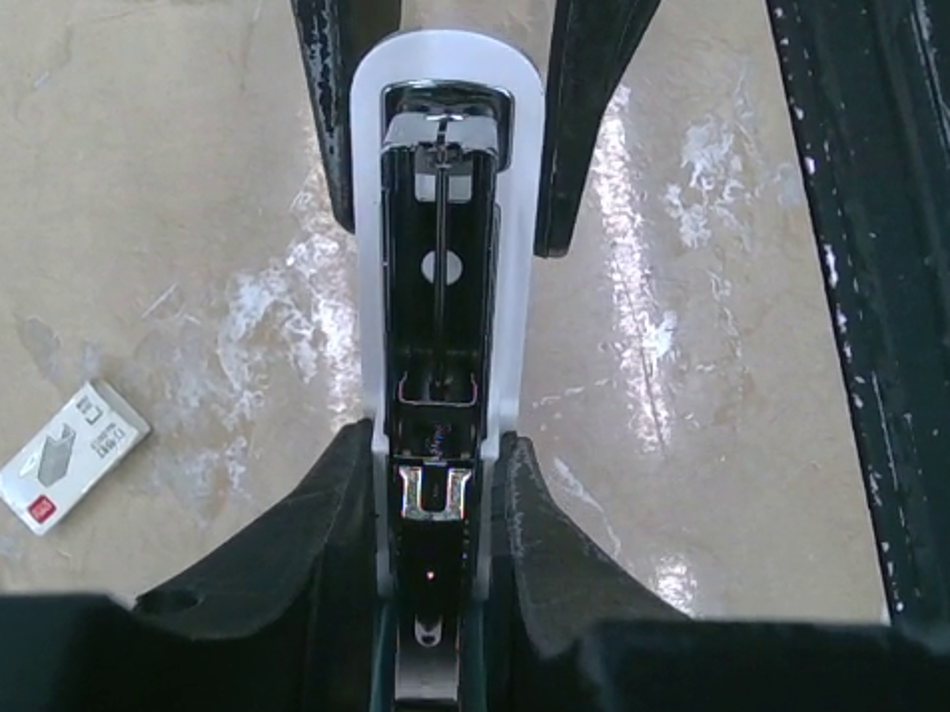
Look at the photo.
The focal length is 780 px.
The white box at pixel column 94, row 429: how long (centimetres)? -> 5.6
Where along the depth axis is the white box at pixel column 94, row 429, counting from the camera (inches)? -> 11.7
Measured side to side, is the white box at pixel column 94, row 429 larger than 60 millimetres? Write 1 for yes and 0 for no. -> 0
